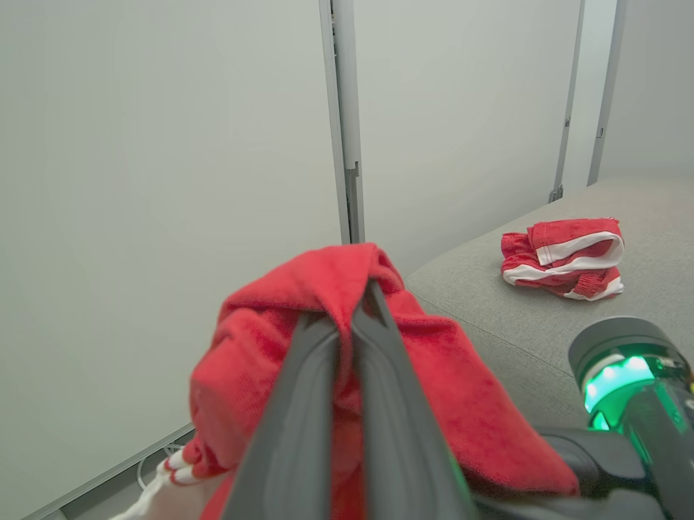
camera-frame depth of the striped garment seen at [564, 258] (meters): 0.481
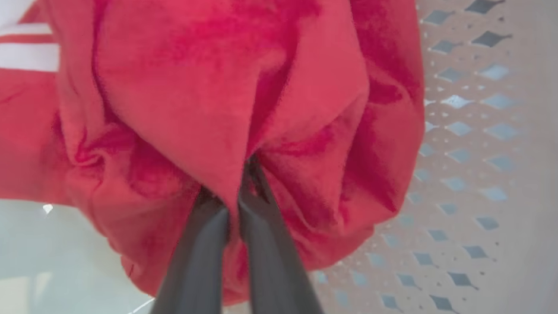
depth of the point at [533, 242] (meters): 0.116
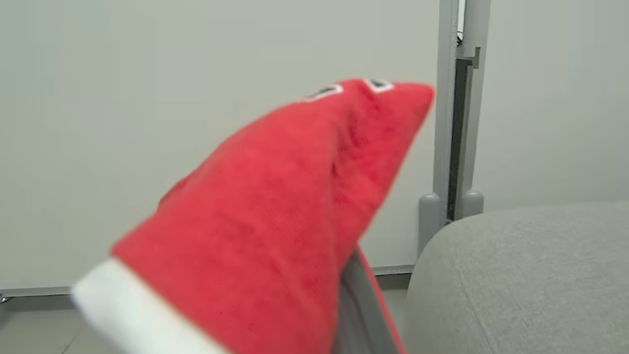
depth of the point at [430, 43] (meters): 0.641
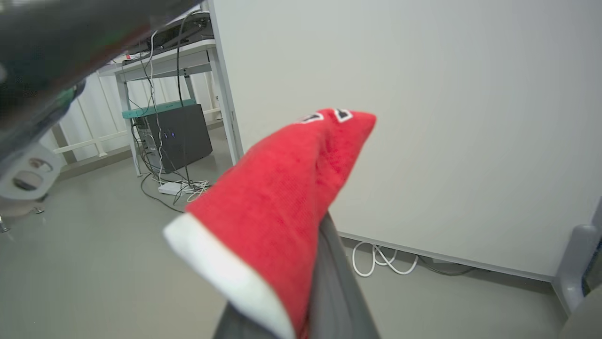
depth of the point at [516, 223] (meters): 0.544
